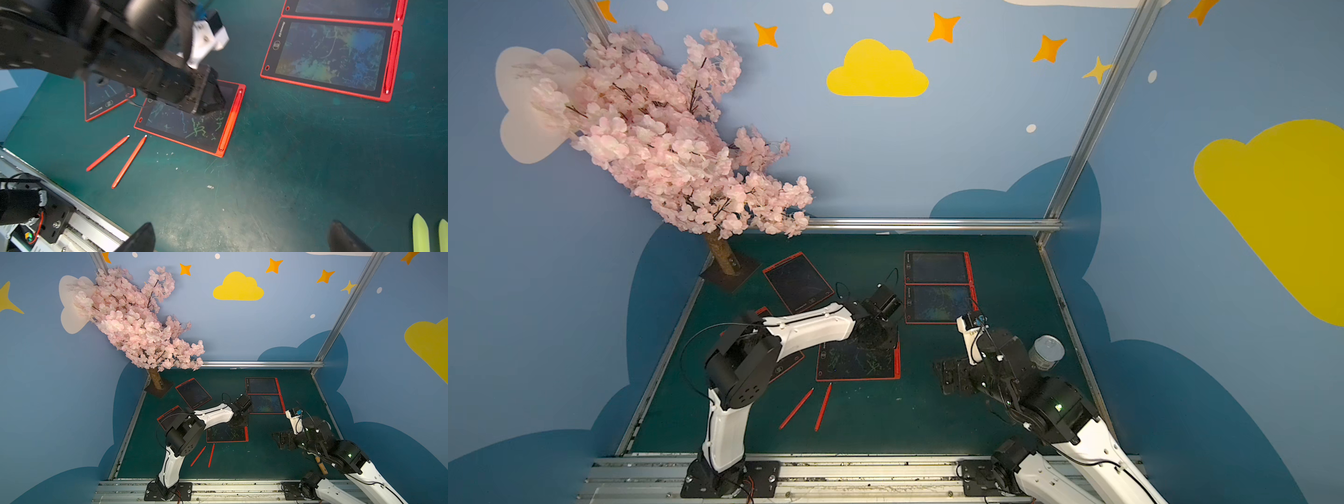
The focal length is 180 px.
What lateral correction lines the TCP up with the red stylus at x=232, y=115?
1.6 cm left
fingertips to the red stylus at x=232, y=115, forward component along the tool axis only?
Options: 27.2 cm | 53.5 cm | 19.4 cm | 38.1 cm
27.2 cm
